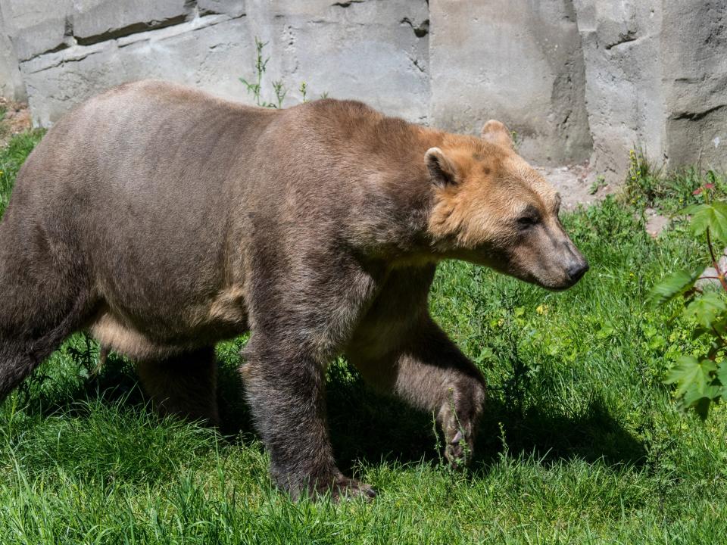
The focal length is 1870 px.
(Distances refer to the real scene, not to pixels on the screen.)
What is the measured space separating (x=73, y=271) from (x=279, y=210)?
171cm

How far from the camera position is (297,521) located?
25.8ft

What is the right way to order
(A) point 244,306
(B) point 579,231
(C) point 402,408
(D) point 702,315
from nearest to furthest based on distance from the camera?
(D) point 702,315 → (A) point 244,306 → (C) point 402,408 → (B) point 579,231

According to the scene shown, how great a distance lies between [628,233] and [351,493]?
226 inches

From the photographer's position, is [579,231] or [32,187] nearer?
[32,187]

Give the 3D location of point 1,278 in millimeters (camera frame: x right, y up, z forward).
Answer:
(-1940, -34, 10031)

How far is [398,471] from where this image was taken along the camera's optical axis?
9.91 meters

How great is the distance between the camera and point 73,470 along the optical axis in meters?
9.34

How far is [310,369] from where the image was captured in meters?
8.94

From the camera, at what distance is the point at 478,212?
28.7ft

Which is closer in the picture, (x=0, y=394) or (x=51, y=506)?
(x=51, y=506)

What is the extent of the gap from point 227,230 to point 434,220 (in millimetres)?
1225

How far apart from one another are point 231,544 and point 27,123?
15.1 meters

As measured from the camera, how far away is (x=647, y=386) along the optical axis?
10.4 m

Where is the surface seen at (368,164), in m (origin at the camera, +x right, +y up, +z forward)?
(0.02, 0.52, 8.95)

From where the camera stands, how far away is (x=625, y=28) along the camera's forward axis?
15477 mm

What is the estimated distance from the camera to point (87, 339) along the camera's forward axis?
38.4ft

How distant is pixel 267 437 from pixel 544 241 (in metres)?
1.66

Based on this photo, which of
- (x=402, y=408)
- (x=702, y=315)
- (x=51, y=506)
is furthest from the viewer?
(x=402, y=408)

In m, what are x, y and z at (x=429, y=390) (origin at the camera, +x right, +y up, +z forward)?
(0.36, -0.63, 10.09)

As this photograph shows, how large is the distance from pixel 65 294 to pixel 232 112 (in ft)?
4.41

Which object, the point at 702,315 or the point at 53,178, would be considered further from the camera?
the point at 53,178

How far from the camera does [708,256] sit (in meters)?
13.2
